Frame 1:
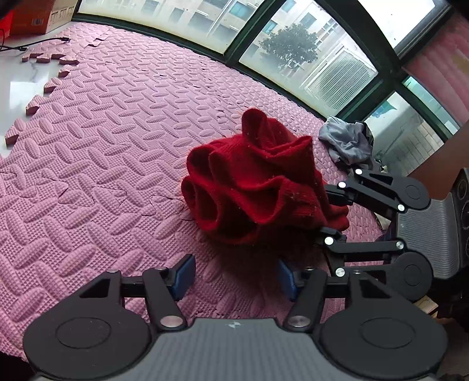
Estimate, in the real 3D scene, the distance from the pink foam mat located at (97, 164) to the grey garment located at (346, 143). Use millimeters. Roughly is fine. 699
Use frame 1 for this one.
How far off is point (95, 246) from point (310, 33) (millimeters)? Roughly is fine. 875
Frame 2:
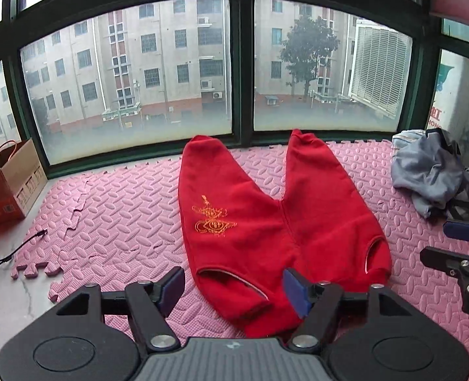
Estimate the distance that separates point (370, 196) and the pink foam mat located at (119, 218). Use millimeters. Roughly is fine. 487
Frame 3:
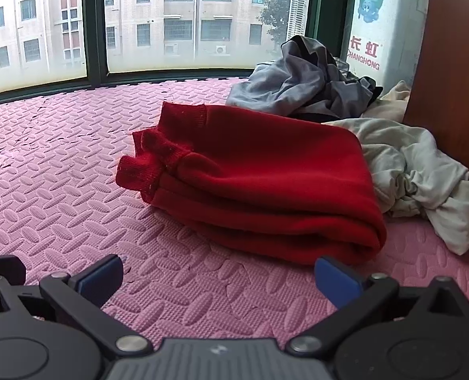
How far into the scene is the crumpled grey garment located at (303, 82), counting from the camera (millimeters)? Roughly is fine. 481
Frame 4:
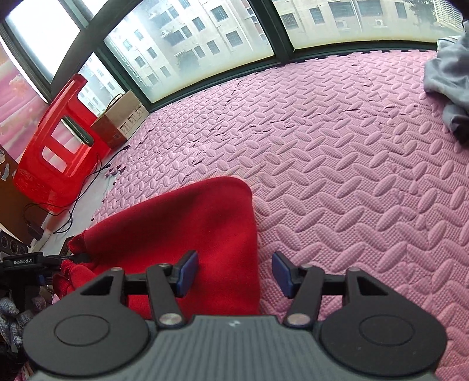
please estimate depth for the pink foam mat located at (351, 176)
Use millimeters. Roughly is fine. 198
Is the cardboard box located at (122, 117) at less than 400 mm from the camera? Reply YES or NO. NO.
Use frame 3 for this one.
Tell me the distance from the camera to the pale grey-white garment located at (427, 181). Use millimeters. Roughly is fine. 285
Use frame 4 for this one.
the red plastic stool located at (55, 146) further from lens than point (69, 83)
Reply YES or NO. YES.
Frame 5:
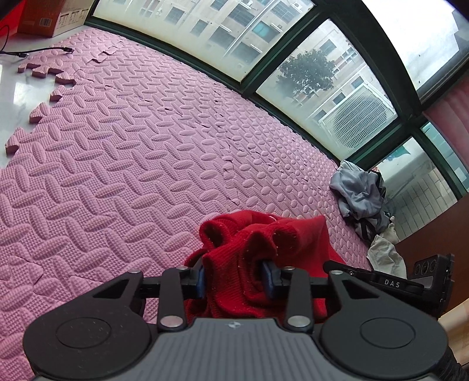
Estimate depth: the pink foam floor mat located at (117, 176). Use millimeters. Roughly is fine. 203
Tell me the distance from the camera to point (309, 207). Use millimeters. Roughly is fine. 442
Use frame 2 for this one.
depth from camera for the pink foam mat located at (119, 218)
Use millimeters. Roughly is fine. 398
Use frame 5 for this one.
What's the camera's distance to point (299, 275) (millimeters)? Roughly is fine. 92
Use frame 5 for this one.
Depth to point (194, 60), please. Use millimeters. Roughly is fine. 532
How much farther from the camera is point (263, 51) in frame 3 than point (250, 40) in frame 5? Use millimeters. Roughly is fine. 267
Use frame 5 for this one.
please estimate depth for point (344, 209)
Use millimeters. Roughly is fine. 544
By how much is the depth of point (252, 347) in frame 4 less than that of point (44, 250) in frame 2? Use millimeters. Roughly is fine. 284
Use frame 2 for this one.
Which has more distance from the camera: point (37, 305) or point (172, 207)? point (172, 207)
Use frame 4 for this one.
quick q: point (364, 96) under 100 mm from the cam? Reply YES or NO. NO.
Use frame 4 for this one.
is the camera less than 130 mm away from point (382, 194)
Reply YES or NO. NO.
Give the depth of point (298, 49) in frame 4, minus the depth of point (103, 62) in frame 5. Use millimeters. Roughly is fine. 183
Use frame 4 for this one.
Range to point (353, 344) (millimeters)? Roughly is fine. 41
